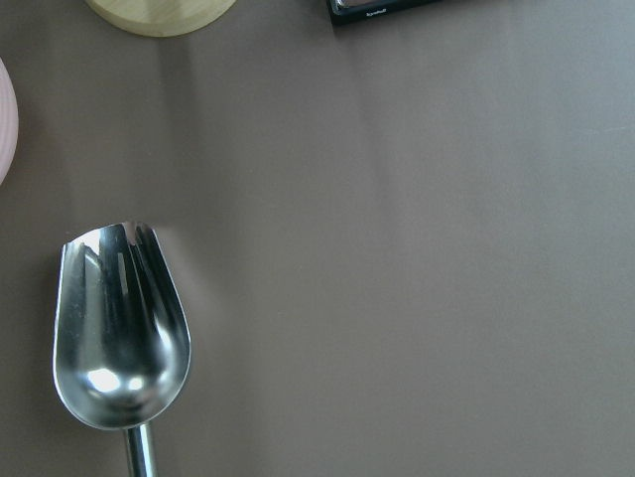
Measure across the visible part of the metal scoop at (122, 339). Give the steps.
Actual size ≈ 14.5 cm
Endpoints: (116, 429), (131, 224)
Apparent size = √((131 − 116)² + (429 − 224)²) = 206 px
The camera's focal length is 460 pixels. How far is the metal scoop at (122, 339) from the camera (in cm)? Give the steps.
Depth = focal length × actual size / apparent size = 460 × 14.5 / 206 = 32.4 cm
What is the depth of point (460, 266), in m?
0.358
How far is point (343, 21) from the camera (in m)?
0.358
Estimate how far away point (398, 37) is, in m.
0.363
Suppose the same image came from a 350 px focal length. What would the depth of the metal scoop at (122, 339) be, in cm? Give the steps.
Depth = focal length × actual size / apparent size = 350 × 14.5 / 206 = 24.6 cm
